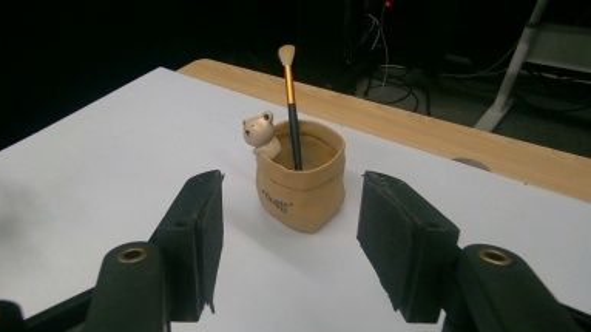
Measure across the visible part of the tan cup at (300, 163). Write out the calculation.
Real span ≈ 10.1 cm
Endpoints: (300, 121), (300, 230)
Span in pixels = 230 − 121 = 109 px
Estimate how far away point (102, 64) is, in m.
0.853
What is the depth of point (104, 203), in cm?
38.7
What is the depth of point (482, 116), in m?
1.474
